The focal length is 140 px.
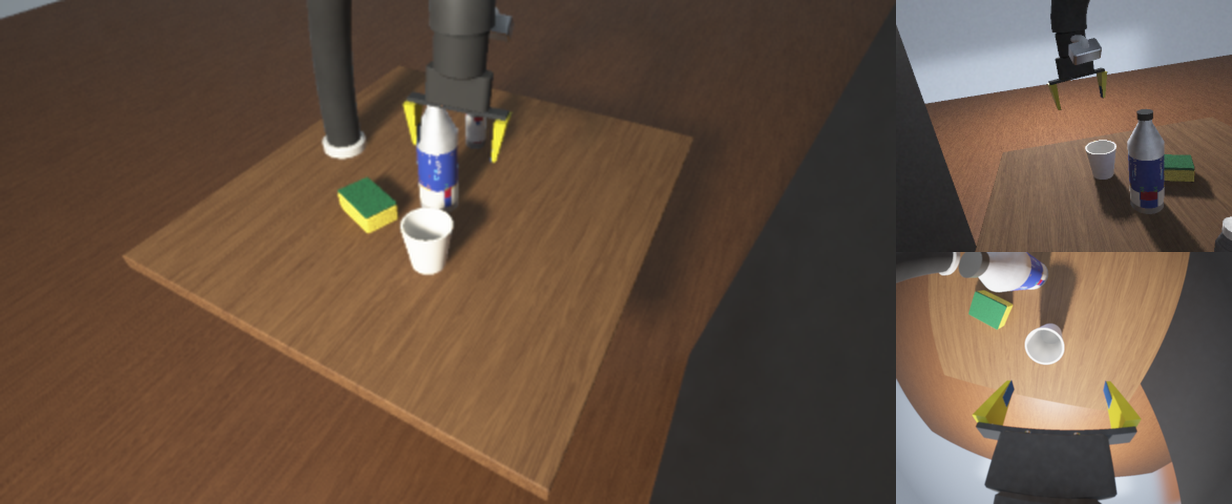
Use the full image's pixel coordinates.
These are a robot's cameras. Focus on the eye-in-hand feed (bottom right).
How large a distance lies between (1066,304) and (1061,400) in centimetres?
30.9

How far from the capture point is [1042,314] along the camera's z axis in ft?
0.988

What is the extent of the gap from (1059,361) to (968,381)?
0.378 metres

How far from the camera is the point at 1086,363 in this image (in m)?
0.374

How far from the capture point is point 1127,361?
357 mm

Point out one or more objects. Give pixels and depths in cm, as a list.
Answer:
- cup (1045,344): 33.4 cm
- bottle (1004,270): 10.7 cm
- sponge (990,308): 25.8 cm

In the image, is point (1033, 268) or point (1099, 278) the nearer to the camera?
point (1033, 268)

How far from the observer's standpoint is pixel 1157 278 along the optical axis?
0.213 meters

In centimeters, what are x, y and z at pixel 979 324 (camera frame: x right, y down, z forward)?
(-23.8, -15.2, 31.7)

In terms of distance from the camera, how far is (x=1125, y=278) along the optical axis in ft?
0.757

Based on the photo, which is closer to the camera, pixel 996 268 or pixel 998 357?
pixel 996 268

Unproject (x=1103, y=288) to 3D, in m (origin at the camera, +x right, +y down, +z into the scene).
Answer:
(0.087, -0.199, 0.252)

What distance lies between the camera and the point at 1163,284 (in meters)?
0.216

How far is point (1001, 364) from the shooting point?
1.299ft

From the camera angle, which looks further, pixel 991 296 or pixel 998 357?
pixel 998 357

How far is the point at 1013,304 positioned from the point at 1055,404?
4.313 feet

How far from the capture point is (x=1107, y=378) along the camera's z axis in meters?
0.399

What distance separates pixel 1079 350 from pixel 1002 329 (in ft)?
0.696
